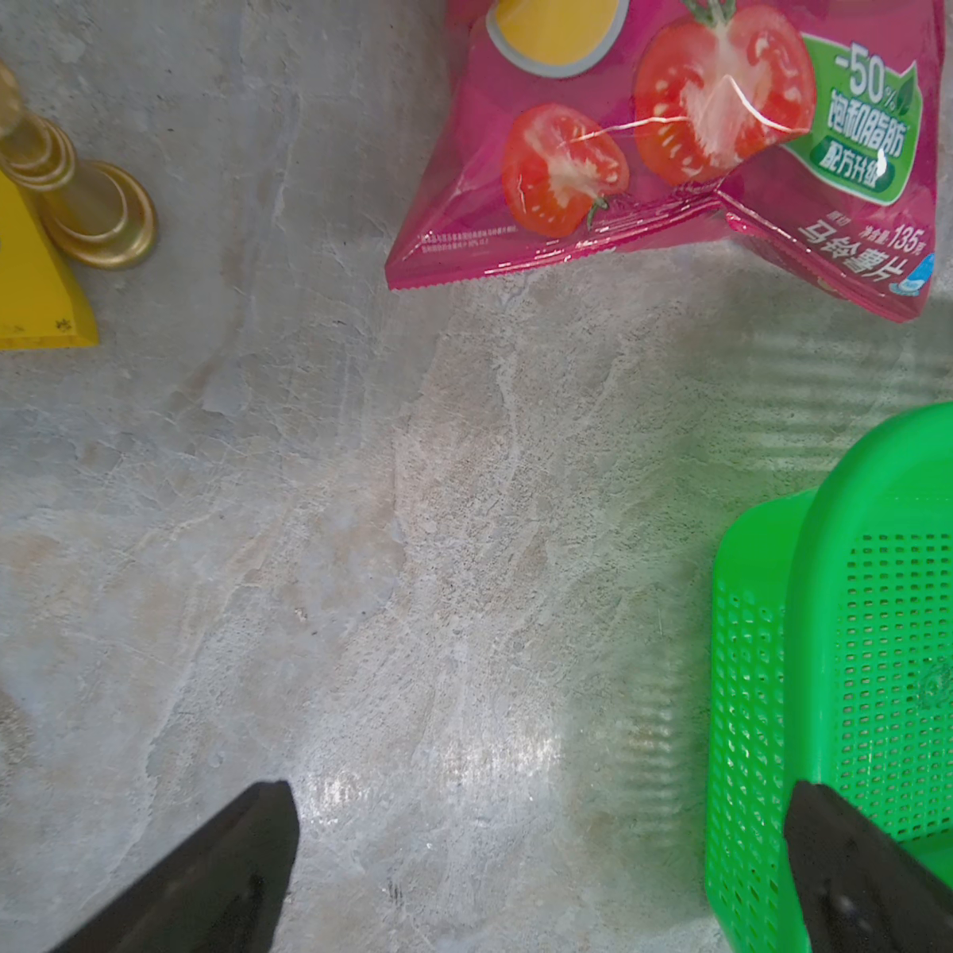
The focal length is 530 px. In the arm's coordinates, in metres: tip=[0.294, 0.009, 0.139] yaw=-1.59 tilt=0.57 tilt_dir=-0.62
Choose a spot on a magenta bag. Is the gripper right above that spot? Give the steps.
Magenta bag: pixel (646, 124)
Where the gripper would land: (439, 626)
Offset right in the picture ≈ 0.046 m
Offset up in the picture ≈ 0.146 m
Picture right, in the arm's axes = (cos(yaw), sin(yaw)) = (cos(-1.59), sin(-1.59)) = (-0.019, -1.000)
Picture up, in the arm's axes = (-sin(yaw), cos(yaw)) = (1.000, -0.019)
Move = offset right * picture right + offset up * picture up = 0.046 * (-0.019, -1.000) + 0.146 * (1.000, -0.019) = (0.145, -0.049) m
New position = tip + move = (0.294, 0.009) + (0.145, -0.049) = (0.439, -0.040) m
Distance to move = sqrt(0.145^2 + (-0.049)^2) = 0.153 m
Lined up (within 0.02 m)? 0.153 >= 0.02, so no
